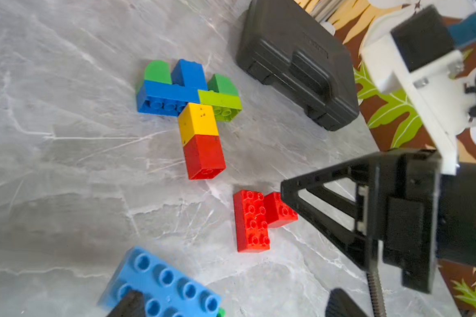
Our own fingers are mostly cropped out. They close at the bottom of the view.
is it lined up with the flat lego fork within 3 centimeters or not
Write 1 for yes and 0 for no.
0

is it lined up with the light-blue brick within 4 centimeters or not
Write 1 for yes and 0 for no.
0

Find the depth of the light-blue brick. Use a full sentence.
Judging by eye, the light-blue brick is 15.4 centimeters from the camera.

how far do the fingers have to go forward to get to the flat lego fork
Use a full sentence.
In the gripper's forward direction, the gap from the tips to the flat lego fork measures 23.1 centimeters.

